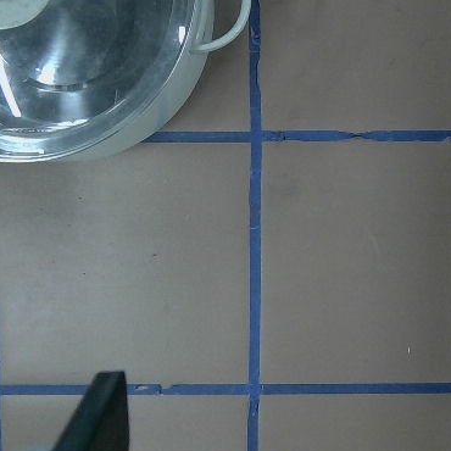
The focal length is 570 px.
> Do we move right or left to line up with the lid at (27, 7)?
Left
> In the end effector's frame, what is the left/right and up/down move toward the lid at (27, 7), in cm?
Left: 14.6 centimeters, up: 13.6 centimeters
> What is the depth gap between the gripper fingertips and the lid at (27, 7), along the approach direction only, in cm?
18.9 centimeters
